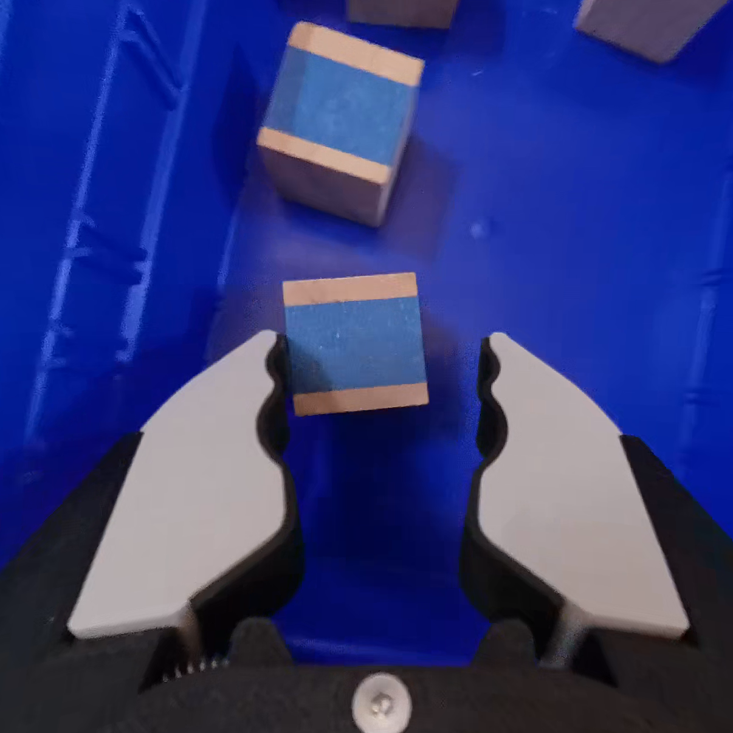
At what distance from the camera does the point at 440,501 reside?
0.178 m

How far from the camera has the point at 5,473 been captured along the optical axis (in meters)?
0.097

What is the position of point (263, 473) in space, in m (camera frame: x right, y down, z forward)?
(-0.017, 0.018, 0.083)

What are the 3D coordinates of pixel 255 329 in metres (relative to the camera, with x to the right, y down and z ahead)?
(-0.039, -0.013, 0.178)

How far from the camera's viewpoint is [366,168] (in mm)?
143

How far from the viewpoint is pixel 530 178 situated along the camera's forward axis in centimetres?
18.3

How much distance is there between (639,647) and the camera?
0.057m

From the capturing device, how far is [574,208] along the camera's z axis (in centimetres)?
18.4

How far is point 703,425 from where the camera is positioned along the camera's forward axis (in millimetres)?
175

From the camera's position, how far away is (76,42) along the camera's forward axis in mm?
96

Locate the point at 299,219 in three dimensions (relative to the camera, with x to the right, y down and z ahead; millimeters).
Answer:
(-24, -53, 180)

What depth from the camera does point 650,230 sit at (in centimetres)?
18.4

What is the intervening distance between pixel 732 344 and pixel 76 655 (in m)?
0.204
